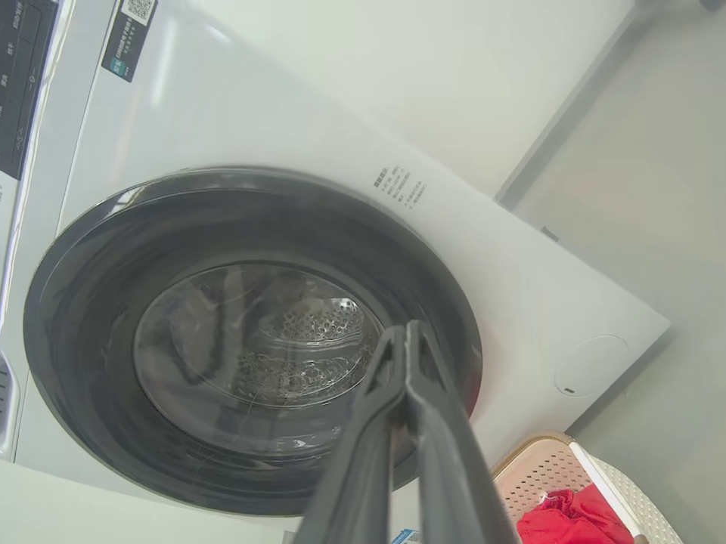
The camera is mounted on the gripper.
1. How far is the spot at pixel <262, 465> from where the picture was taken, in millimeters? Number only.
476
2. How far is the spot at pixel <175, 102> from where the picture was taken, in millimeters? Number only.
310
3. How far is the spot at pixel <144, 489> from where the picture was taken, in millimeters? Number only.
464
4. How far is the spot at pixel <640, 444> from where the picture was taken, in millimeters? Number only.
421
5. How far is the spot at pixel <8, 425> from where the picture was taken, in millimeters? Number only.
424
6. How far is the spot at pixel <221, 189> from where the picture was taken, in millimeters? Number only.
302
